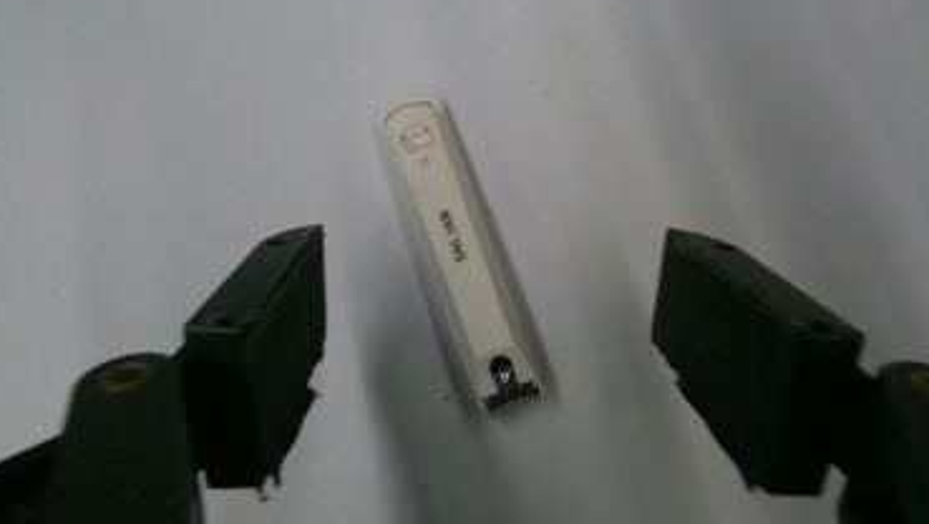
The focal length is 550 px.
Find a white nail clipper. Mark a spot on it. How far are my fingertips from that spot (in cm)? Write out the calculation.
Where the fingertips would meet: pixel (480, 253), depth ~ 11.2 cm
White nail clipper: pixel (469, 285), depth ~ 11.1 cm
Ahead = object depth - fingertip depth = 11.1 - 11.2 = -0.1 cm
Right of the fingertips ~ -0.2 cm
Down from the fingertips ~ 0.6 cm
Straight-line distance = sqrt(ahead**2 + right**2 + down**2) = sqrt((-0.1)**2 + (-0.2)**2 + 0.6**2) = 0.6 cm
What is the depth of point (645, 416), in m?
0.111
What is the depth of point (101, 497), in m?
0.047
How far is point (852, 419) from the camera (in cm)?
6.3
